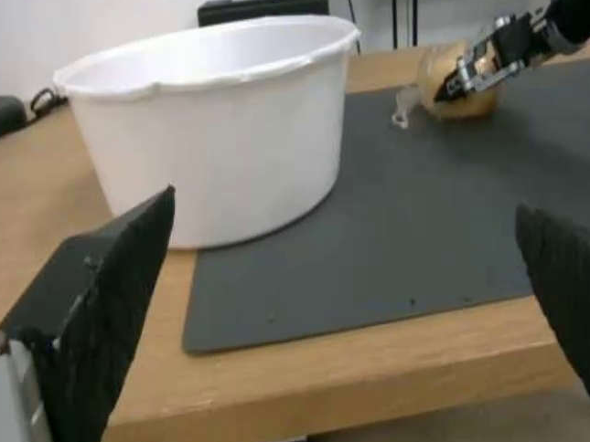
[request] I'd like the distance from the camera to pixel <357, 268>. Tell me briefly.
[reply] 10.7 in, roughly.
[request] Tell me the depth offset from pixel <146, 257> to pixel <247, 138>. Tell me briefly.
[reply] Estimated 6.4 in.
[request] closest to cam between the bag at pixel <436, 79> and the bowl at pixel <212, 122>? Tell me briefly.
[reply] Going with the bowl.
[request] Please tell me the depth of pixel <222, 201> as seen from the camera. Tell me briefly.
[reply] Roughly 11.4 in.
